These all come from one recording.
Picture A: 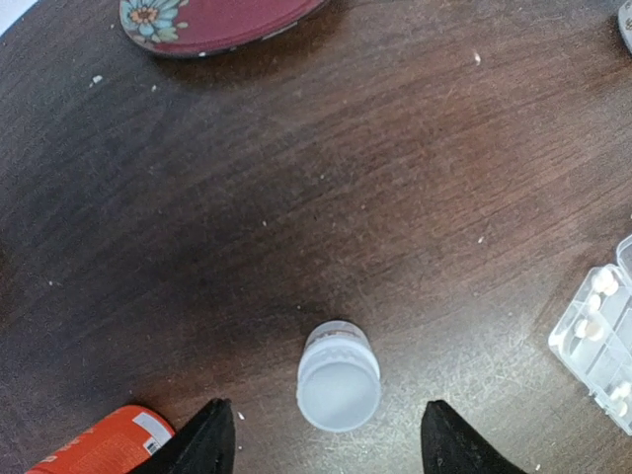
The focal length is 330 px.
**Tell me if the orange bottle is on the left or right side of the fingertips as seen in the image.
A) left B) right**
A) left

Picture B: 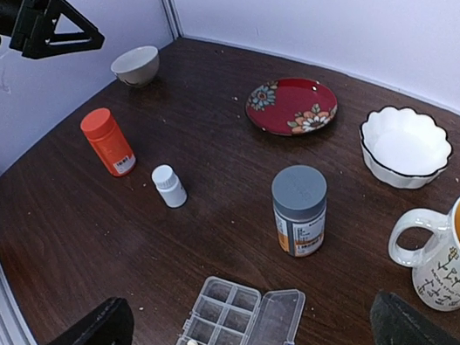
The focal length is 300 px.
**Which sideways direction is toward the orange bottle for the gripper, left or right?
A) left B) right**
A) left

